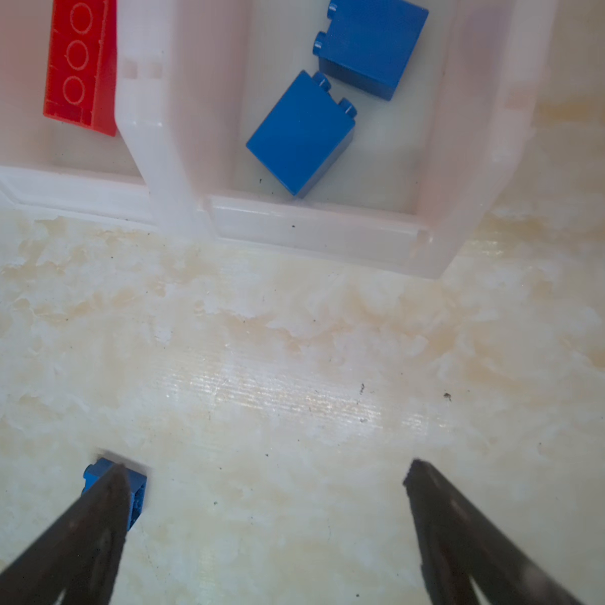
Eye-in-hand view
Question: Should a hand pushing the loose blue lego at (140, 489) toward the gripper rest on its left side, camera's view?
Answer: Yes.

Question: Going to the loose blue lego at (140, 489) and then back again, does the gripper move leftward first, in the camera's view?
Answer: Yes.

